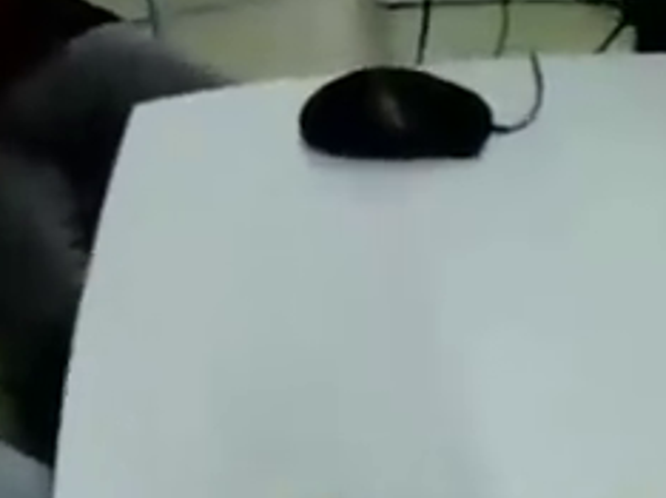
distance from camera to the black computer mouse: 0.35 meters
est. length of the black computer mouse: 0.11 meters
